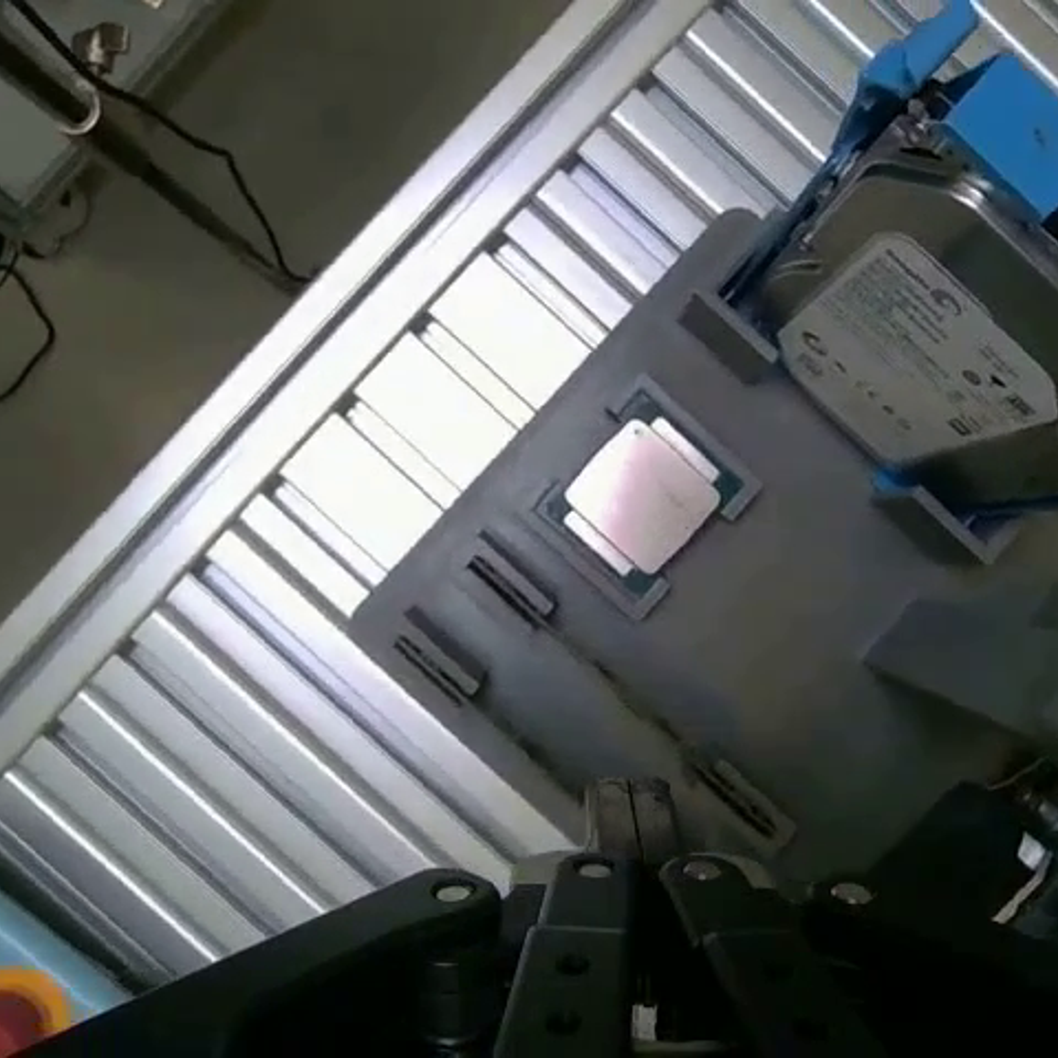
Horizontal direction for moving the square silver processor to the blue bracket? (left/right)
(a) right
(b) left
Answer: a
In terms of distance from the camera, is the thin strip closer or farther than the blue bracket?
(a) closer
(b) farther
Answer: b
In the picture, is the blue bracket further left or further right than the thin strip?
(a) right
(b) left
Answer: a
To reach the square silver processor, which way would the holder at x=810, y=574 need to slide across the image, right or left?
(a) right
(b) left
Answer: b
Thinking about the blue bracket, would the holder at x=810, y=574 need to go farther away from the camera or closer to the camera to end up in the same spot?
(a) closer
(b) farther
Answer: a
Is the square silver processor thinner than 2 cm in width?
(a) No
(b) Yes
Answer: a
When the blue bracket is the comparison point, does the square silver processor sit farther from the camera or closer to it?
(a) closer
(b) farther
Answer: b
